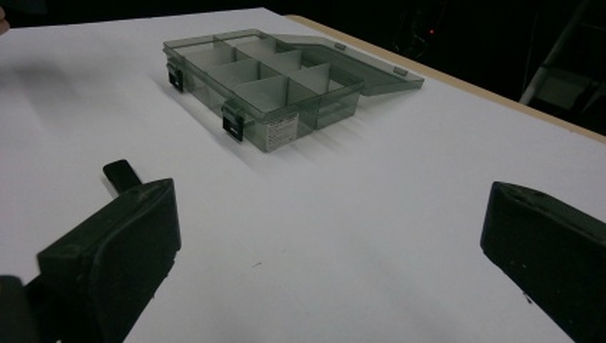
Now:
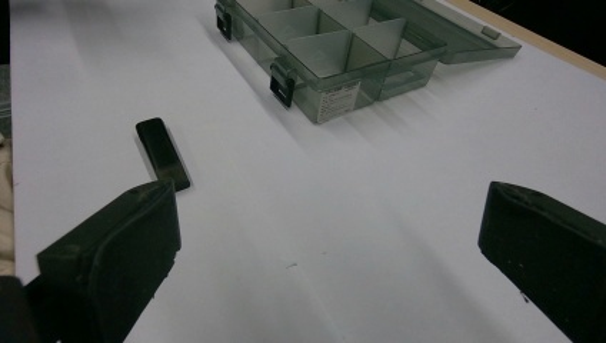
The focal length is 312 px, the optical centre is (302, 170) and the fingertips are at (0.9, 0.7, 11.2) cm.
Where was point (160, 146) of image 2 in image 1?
[128, 182]
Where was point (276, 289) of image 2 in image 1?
[246, 285]
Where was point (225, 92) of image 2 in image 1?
[182, 134]
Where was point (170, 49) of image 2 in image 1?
[127, 103]
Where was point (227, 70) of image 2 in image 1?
[183, 117]
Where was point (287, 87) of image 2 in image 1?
[237, 124]
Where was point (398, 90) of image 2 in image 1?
[330, 119]
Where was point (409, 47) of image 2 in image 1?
[335, 85]
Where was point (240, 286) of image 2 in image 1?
[213, 286]
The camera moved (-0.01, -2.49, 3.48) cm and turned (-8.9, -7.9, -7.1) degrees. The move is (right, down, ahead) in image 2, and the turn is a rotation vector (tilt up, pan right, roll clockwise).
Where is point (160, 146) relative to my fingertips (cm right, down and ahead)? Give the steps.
Match in image 1: (128, 182)
Lens distortion: small
With the camera's turn undone = (128, 182) rotated by (8.9, 7.9, 7.1) degrees = (182, 116)
Parallax in y = 116 - 146 = -30 px
Pixels from centre = 116 - 170 = -54 px
Depth = (focal length · move down - pixels from centre · move ahead) / parallax = (312 · (-2.49) - (-54) · 3.48) / (-30) = (-776.88 - (-187.92)) / (-30) = -588.96 / (-30) = 19.6 cm
Right of the camera = (x - centre x) · depth / focal length = (160 - 302) · 19.6 / 312 = -8.9 cm
Down from the camera = (y - centre y) · depth / focal length = (146 - 170) · 19.6 / 312 = -1.5 cm
Offset = (right, down, depth) - fingertips = (-8.9, -1.5, 19.6) - (0.9, 0.7, 11.2) = (-9.8, -2.2, 8.4) cm
Is that point where the fingertips would close? no
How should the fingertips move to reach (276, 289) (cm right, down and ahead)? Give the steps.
Match in image 1: (246, 285)
Lens distortion: small
With the camera's turn undone = (246, 285) rotated by (8.9, 7.9, 7.1) degrees = (281, 226)
Parallax in y = 226 - 289 = -63 px
Pixels from centre = 226 - 170 = 56 px
Depth = (focal length · move down - pixels from centre · move ahead) / parallax = (312 · (-2.49) - 56 · 3.48) / (-63) = (-776.88 - 194.88) / (-63) = -971.76 / (-63) = 15.4 cm
Right of the camera = (x - centre x) · depth / focal length = (276 - 302) · 15.4 / 312 = -1.3 cm
Down from the camera = (y - centre y) · depth / focal length = (289 - 170) · 15.4 / 312 = 5.9 cm
Offset = (right, down, depth) - fingertips = (-1.3, 5.9, 15.4) - (0.9, 0.7, 11.2) = (-2.2, 5.2, 4.2) cm
Is that point where the fingertips would close? no
